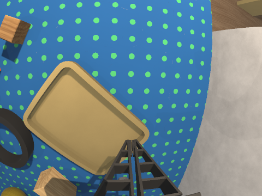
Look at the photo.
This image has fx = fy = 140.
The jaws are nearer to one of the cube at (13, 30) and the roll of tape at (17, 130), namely the roll of tape.
